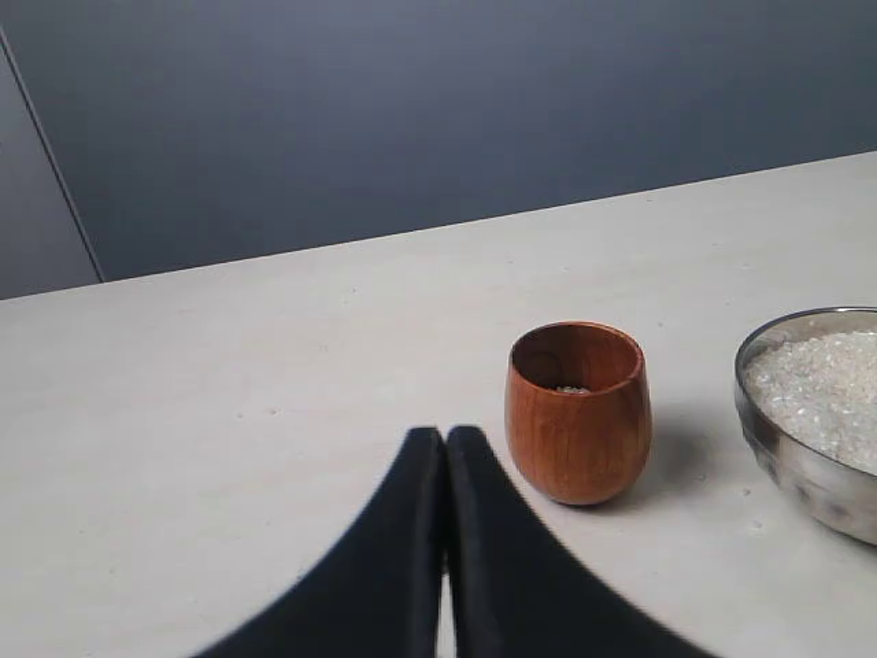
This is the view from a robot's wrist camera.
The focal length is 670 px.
If the cup gets towed away from the middle of the image, which side goes last, left or right? left
Would turning the camera left swing it toward or away from the cup? away from
